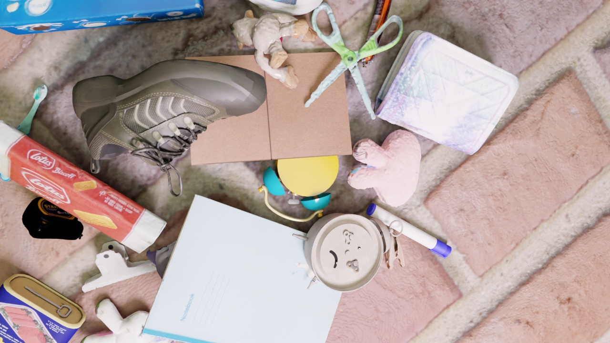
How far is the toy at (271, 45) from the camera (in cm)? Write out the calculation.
Edges: (230, 27), (294, 72)
True size ≈ 9.8 cm
Apparent size = √((294 − 230)² + (72 − 27)²) = 78 px
Focal length ≈ 440 px
Depth = focal length × true size / apparent size = 440 × 9.8 / 78 = 55.3 cm
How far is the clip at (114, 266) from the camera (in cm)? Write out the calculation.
Edges: (81, 289), (155, 267)
True size ≈ 10.3 cm
Apparent size = √((155 − 81)² + (289 − 267)²) = 77 px
Depth = focal length × true size / apparent size = 440 × 10.3 / 77 = 58.9 cm
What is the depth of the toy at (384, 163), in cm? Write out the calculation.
Edges: (396, 129), (396, 207)
True size ≈ 10.7 cm
Apparent size = 207 − 129 = 78 px
Depth = focal length × true size / apparent size = 440 × 10.7 / 78 = 60.4 cm
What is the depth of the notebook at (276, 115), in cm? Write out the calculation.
Edges: (189, 148), (351, 147)
True size ≈ 21.4 cm
Apparent size = √((351 − 189)² + (148 − 147)²) = 162 px
Depth = focal length × true size / apparent size = 440 × 21.4 / 162 = 58.1 cm
